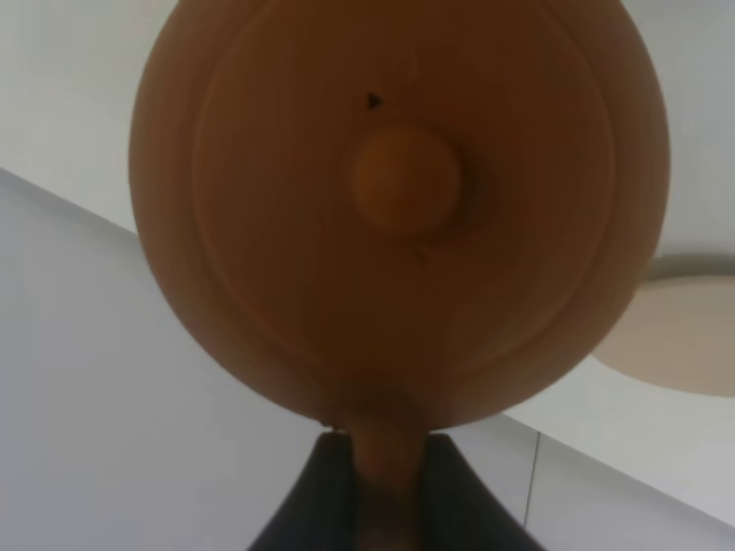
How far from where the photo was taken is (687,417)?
0.371 m

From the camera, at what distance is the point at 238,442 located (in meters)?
0.392

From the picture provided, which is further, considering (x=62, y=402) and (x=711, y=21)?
(x=62, y=402)

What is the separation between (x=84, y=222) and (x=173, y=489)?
0.512 feet

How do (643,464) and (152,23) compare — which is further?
(643,464)

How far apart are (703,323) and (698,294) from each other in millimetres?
20

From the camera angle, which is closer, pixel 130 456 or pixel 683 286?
pixel 683 286

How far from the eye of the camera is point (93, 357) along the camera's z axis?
0.352 meters

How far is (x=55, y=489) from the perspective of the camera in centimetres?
36.2

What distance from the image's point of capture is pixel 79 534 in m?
0.371

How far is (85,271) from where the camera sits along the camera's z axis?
1.097ft

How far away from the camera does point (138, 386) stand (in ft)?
1.191

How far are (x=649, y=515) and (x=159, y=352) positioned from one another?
13.46 inches

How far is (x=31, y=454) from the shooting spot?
355 millimetres

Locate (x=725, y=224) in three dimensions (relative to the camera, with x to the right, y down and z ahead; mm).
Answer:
(124, -17, 244)

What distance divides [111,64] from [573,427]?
31.5 cm

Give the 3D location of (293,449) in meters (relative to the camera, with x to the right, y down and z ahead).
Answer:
(-0.042, 0.102, 0.407)

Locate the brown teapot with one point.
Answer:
(402, 206)
